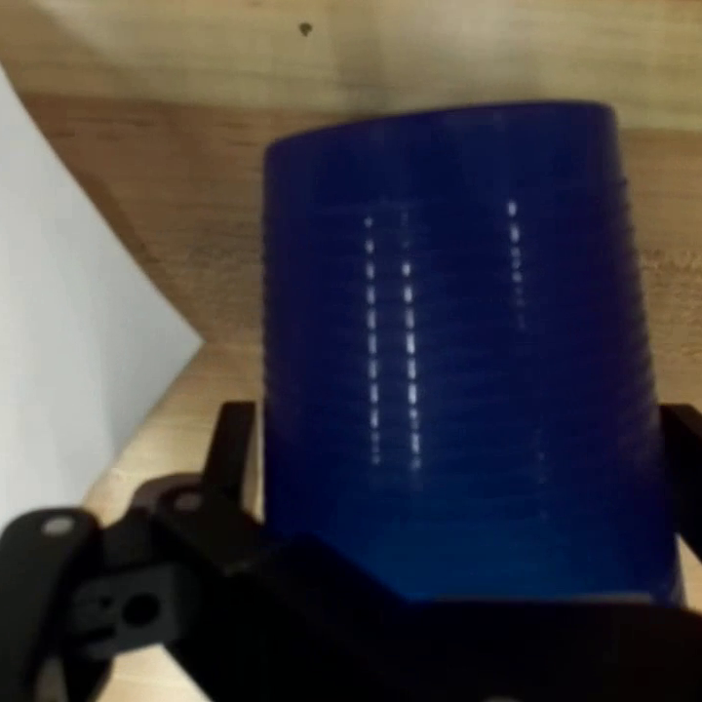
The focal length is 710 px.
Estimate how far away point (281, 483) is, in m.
0.136
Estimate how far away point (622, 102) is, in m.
0.158
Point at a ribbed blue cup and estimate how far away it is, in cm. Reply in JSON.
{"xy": [466, 451], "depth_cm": 11.8}
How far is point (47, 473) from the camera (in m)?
0.195
